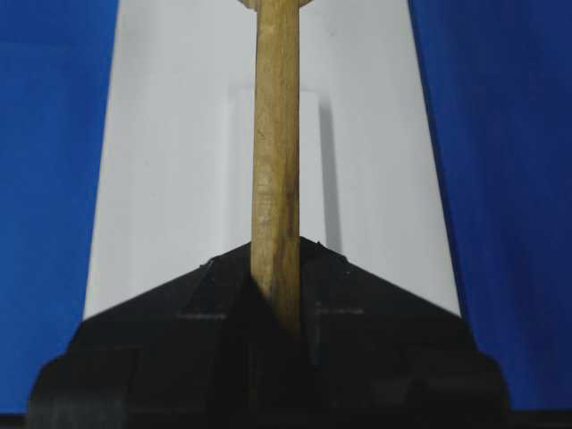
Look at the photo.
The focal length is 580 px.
(1) Now determine: the handle @ (275, 161) or the spot at pixel (550, 149), which is farther from the camera?
Solution: It would be the spot at pixel (550, 149).
(2) How far off is the spot at pixel (105, 246) from whoever took this picture?
Solution: 364 millimeters from the camera.
(3) how far away is the spot at pixel (94, 161) from the camera in this shot
Solution: 390 millimeters.
(4) Which is more close to camera, the spot at pixel (285, 96) or the spot at pixel (74, 43)?
Solution: That's the spot at pixel (285, 96).
(5) What's the length of the vector from the handle @ (275, 161) to the spot at pixel (133, 24)?
Solution: It's about 363 millimeters.
